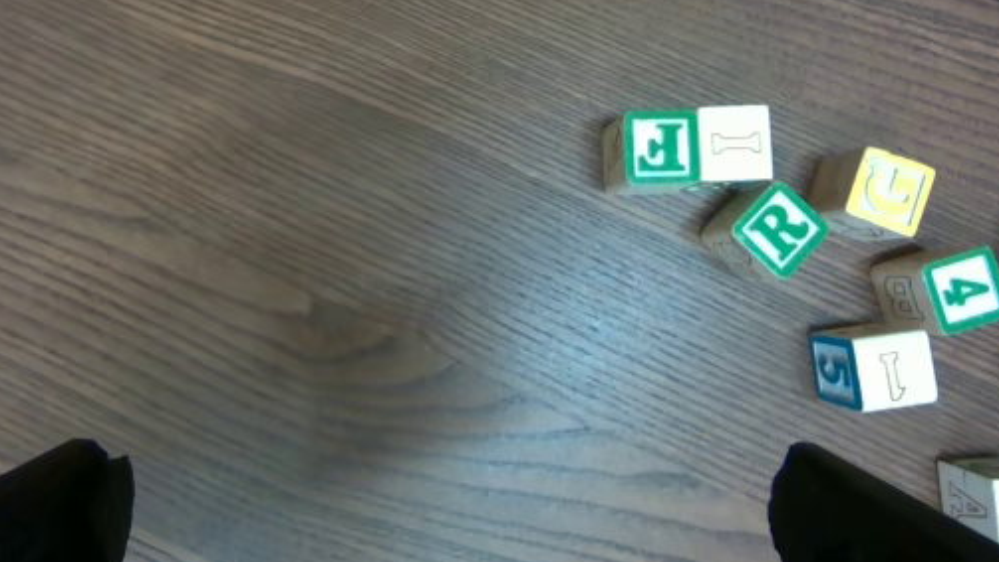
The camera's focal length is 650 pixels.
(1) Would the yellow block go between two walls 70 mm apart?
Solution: yes
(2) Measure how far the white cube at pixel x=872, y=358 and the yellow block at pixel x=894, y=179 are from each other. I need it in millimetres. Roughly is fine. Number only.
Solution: 72
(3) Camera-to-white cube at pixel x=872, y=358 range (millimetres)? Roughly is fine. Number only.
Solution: 252
